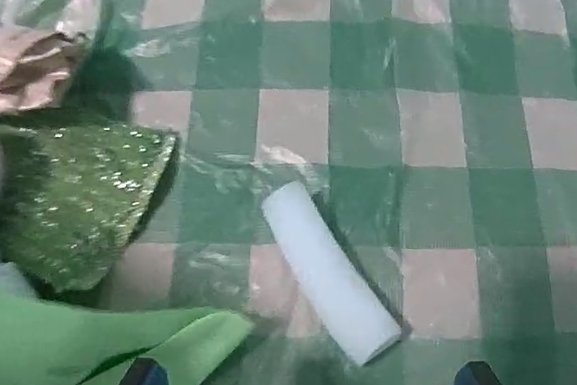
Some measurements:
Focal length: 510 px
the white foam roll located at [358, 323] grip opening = 0.02 metres
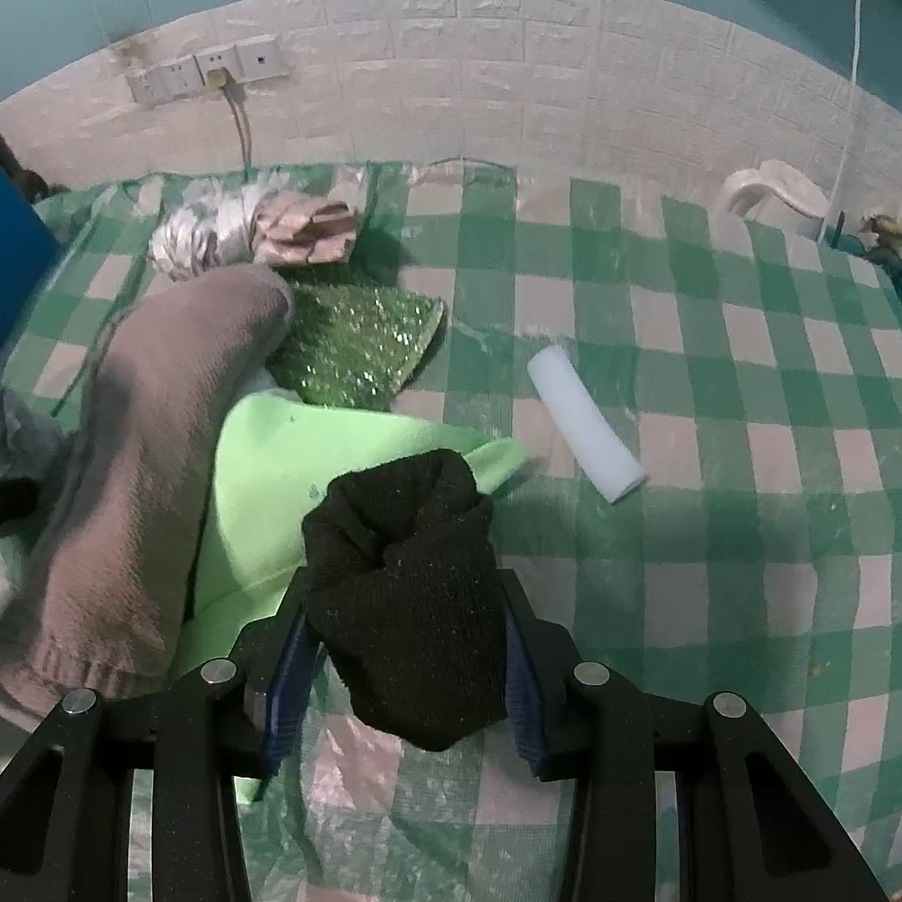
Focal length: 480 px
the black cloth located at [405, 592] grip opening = 0.04 metres
